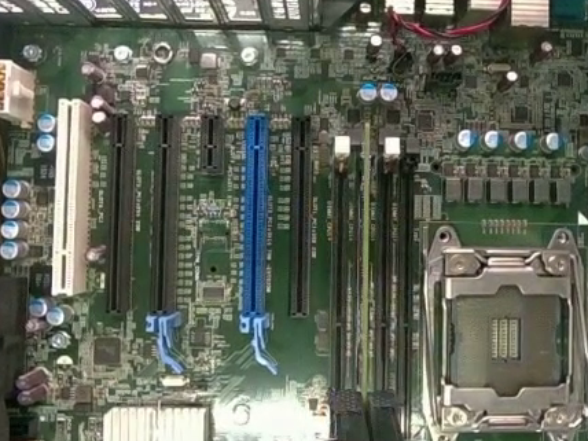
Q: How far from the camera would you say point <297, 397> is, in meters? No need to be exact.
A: Relative to the camera, point <297, 397> sits at a depth of 0.25 m.
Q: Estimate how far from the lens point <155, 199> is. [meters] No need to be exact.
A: In this image, the depth of point <155, 199> is roughly 0.25 m.
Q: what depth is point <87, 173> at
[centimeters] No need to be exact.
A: The distance from the camera to point <87, 173> is 25 cm.
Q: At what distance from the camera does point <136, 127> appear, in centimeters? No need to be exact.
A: Point <136, 127> is at a depth of 26 cm.
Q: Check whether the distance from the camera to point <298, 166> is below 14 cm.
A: No.
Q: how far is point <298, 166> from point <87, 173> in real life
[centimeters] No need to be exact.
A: The 3D distance between point <87, 173> and point <298, 166> comes to 10 cm.
